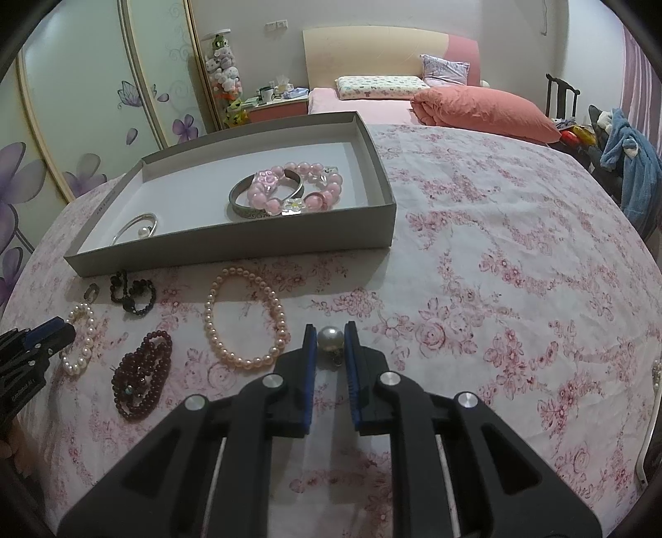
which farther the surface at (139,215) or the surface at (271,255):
the surface at (139,215)
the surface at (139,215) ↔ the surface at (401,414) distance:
12.1 inches
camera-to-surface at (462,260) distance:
6.1 inches
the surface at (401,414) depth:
2.4 inches
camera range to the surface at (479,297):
5.3 inches
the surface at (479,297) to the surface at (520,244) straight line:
2.9 inches
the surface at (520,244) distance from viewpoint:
6.3 inches
